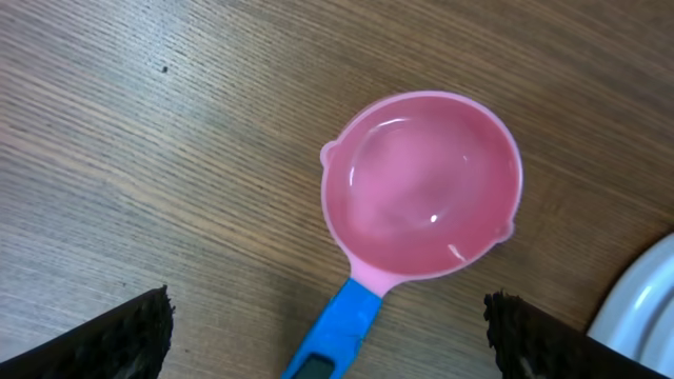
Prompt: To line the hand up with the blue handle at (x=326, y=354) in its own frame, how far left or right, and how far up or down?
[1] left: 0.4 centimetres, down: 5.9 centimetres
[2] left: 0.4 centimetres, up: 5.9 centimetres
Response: 1

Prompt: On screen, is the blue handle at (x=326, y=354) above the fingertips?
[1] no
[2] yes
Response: 1

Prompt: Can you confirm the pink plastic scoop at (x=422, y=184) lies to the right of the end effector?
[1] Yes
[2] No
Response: 1

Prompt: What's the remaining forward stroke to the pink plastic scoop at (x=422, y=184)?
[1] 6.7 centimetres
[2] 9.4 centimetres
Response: 1

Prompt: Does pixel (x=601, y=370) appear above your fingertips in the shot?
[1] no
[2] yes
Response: 1

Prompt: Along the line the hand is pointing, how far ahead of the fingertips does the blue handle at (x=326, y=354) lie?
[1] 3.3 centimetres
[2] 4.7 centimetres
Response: 1

